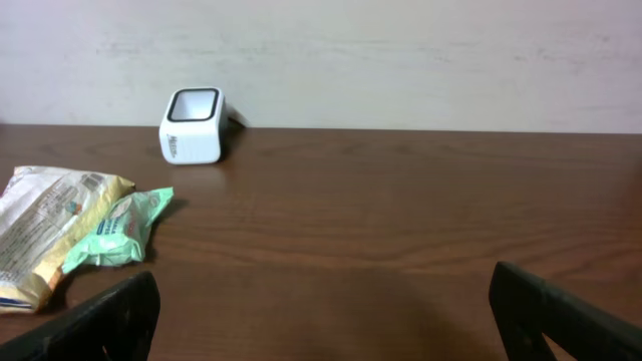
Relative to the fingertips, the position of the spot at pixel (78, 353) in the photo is lower.
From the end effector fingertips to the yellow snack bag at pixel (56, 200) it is 356 mm.
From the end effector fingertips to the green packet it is 286 mm.
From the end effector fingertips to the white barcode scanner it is 442 mm.
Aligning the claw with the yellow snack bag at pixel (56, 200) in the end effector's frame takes 269 mm left and 85 mm down.
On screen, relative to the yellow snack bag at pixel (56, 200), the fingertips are lower.
